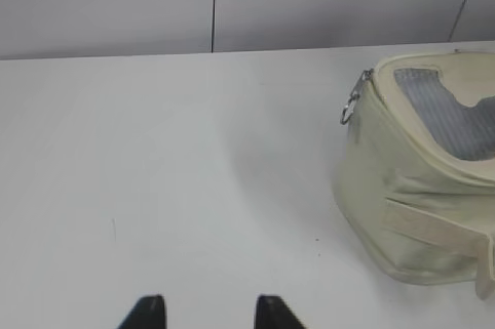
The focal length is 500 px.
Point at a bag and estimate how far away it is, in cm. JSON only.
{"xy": [429, 189], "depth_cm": 37.6}
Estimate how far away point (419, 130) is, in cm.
37.7
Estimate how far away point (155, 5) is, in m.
0.715
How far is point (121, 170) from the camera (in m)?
0.557
